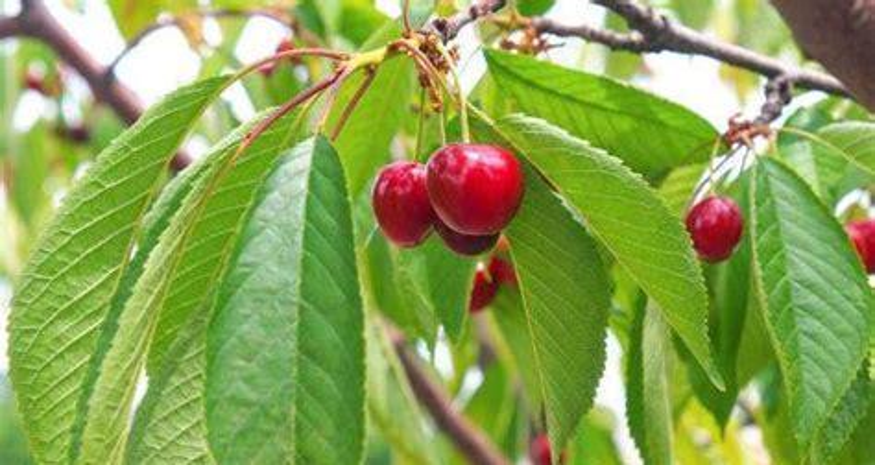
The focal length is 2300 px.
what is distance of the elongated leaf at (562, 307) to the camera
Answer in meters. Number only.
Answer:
0.600
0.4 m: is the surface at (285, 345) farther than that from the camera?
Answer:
Yes.
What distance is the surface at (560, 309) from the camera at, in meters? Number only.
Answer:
0.601
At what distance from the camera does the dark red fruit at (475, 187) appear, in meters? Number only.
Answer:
0.561
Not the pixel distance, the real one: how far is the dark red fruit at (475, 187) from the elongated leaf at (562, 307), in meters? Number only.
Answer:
0.055
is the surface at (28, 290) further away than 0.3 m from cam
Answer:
Yes.
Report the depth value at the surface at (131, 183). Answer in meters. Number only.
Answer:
0.604
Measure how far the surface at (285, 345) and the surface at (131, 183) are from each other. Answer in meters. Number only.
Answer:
0.108
